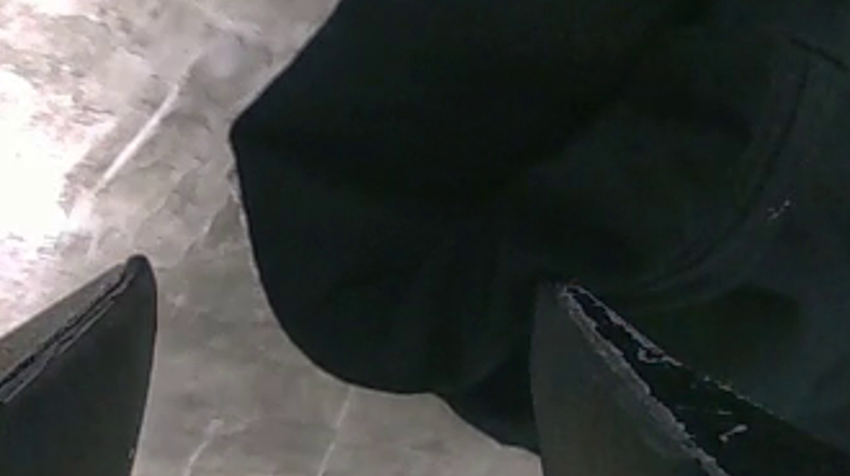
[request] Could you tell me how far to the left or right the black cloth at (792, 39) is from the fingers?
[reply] Close to 7.0 centimeters to the right.
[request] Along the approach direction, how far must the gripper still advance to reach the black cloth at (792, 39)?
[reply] Looks like 3.5 centimeters.
